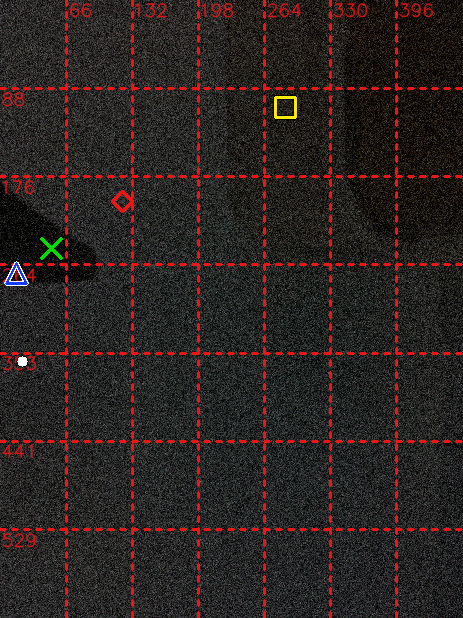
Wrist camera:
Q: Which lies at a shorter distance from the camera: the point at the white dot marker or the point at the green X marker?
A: point at the green X marker
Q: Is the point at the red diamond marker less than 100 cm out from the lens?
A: Yes.
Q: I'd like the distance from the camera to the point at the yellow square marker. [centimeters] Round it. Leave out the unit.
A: 43
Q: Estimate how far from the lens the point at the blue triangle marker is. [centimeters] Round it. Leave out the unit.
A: 10
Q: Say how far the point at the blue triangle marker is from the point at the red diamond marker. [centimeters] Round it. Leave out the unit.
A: 35
